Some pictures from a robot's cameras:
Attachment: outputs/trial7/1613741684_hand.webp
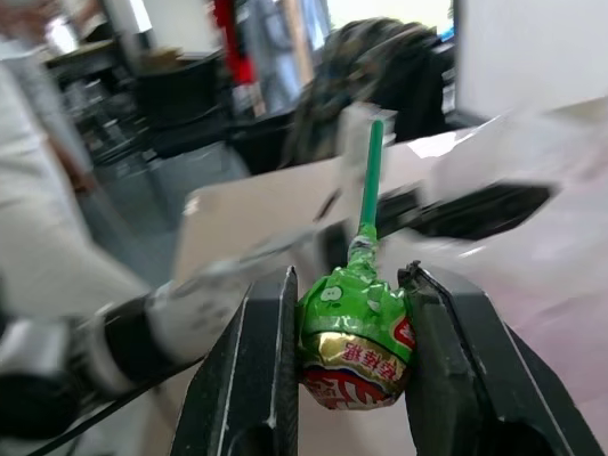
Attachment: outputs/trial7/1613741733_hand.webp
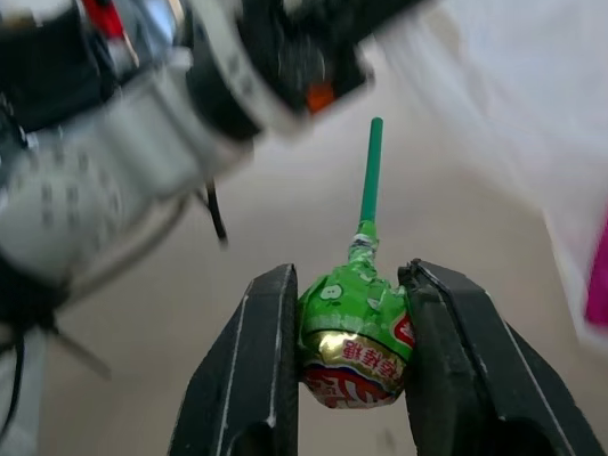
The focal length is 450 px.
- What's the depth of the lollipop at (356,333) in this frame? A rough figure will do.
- Approximately 8 cm.
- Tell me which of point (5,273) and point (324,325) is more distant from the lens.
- Point (5,273).
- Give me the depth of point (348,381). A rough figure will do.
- Approximately 8 cm.
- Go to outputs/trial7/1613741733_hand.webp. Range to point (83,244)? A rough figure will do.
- Approximately 21 cm.
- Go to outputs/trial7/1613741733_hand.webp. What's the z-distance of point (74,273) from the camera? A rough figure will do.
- Approximately 22 cm.
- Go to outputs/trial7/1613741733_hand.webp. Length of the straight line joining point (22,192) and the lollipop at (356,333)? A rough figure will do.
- Approximately 18 cm.
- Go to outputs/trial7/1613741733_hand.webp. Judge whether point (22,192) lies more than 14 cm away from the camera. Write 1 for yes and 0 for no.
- 1
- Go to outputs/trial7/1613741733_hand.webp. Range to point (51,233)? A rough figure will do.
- Approximately 20 cm.
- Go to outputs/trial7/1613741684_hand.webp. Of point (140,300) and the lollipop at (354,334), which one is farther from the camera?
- Point (140,300).
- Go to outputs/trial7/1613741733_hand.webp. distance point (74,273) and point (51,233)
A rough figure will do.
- Approximately 3 cm.
